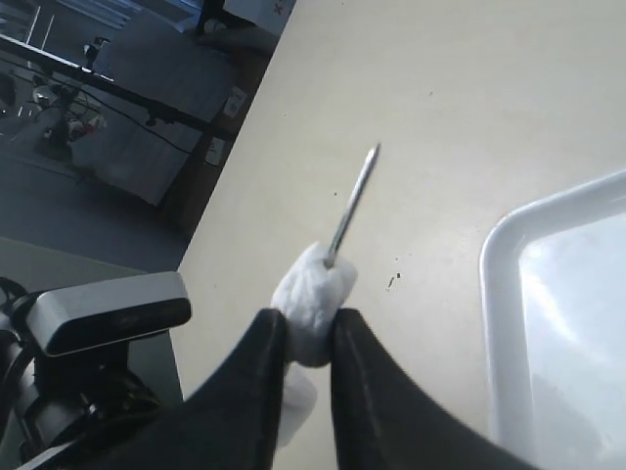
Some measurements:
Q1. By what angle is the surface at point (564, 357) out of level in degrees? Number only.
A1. 3

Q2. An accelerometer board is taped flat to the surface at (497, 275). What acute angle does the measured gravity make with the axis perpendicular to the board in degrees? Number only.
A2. 26

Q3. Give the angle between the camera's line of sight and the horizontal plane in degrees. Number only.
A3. 28

